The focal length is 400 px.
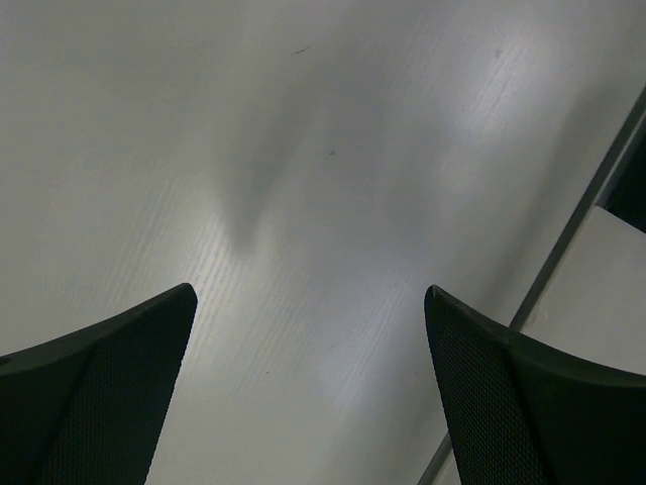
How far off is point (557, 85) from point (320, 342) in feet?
0.87

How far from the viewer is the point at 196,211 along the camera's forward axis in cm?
28.2

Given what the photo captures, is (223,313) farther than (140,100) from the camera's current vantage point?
Yes

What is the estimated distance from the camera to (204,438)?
0.32 meters

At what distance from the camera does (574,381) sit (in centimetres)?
6.2

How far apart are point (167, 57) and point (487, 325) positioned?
26.1 centimetres

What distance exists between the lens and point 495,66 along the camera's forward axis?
0.29m

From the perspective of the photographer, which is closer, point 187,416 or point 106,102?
point 106,102

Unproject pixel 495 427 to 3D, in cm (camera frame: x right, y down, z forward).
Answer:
(3.8, 4.0, 8.6)

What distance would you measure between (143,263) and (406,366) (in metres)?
0.22

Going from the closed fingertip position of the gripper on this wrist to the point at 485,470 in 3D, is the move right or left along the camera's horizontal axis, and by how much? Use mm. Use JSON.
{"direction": "right", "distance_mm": 44}

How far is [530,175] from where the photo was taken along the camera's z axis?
30.6cm

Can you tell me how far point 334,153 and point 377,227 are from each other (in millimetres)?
64

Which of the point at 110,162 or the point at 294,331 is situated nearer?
the point at 110,162

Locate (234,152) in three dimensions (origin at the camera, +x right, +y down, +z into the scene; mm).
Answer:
(-62, -66, 278)

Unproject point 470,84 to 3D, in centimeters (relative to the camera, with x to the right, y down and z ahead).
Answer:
(10.8, -11.8, 28.8)

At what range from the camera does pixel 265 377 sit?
0.31 metres

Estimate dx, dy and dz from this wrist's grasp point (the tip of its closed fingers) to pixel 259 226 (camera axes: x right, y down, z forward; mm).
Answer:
(-40, -31, 140)

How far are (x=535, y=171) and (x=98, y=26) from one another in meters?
0.33

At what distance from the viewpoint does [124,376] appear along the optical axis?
0.10 m

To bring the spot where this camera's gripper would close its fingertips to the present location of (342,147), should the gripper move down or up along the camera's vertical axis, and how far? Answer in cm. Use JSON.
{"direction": "up", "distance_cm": 8.8}

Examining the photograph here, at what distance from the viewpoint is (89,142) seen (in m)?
0.27

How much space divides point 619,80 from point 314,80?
0.769ft

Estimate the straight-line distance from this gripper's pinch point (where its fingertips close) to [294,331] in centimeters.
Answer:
16.6

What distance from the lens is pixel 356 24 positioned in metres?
0.27
